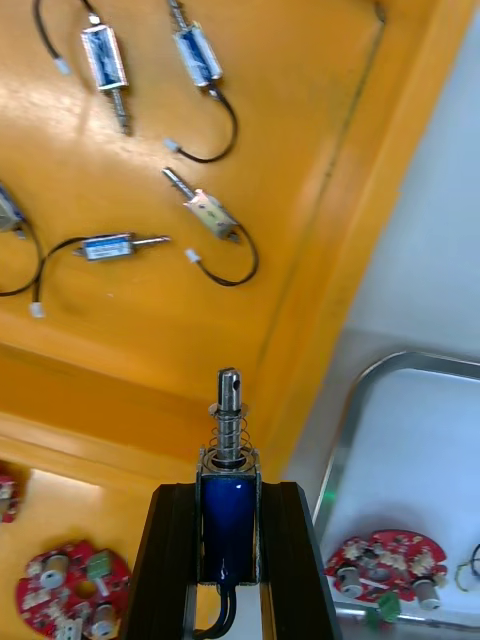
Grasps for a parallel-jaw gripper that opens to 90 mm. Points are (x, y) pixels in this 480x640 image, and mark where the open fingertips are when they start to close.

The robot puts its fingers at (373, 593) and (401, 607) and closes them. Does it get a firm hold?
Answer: Yes

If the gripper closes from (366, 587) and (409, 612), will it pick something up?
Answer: Yes

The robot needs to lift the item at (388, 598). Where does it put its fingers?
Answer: [[372, 591], [403, 608]]

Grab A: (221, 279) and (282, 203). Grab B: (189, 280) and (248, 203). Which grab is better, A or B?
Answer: B

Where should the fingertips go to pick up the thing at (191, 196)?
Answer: [[172, 261], [238, 194]]

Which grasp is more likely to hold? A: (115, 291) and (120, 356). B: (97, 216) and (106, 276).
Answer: B

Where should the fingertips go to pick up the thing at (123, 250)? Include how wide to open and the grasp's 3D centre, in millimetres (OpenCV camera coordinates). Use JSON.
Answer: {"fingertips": [[127, 216], [133, 271]], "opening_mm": 35, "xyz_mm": [-63, -42, 248]}

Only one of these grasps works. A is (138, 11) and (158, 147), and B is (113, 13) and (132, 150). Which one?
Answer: B

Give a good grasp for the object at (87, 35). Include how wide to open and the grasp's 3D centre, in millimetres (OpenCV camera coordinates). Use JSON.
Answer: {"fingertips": [[96, 9], [133, 153]], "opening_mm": 77, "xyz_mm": [-66, -130, 225]}

